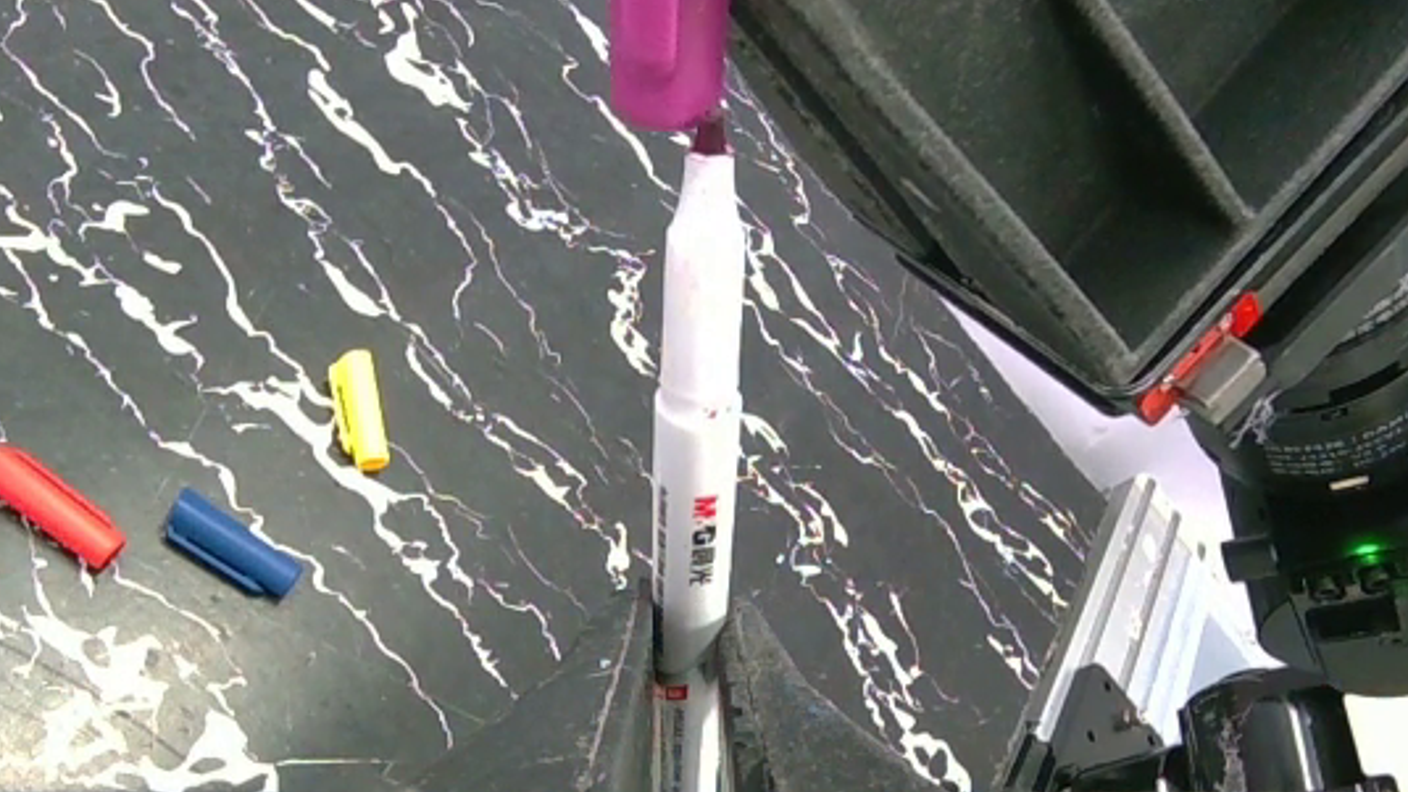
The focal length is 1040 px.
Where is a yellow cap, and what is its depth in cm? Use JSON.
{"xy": [361, 430], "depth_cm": 34.6}
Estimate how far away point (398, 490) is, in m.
0.355
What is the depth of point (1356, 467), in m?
0.210
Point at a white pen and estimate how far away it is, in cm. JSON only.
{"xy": [696, 417], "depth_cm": 11.5}
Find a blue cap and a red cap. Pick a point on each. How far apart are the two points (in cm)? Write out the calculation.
Blue cap: pixel (203, 530), depth ≈ 29.9 cm
Red cap: pixel (6, 469), depth ≈ 27.3 cm
Offset across the image ≈ 4.4 cm
Depth offset = 29.9 − 27.3 = 2.6 cm
Distance = √(offset across the image² + depth offset²) = √(4.4² + 2.6²) = 5.1 cm
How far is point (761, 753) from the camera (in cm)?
9.2
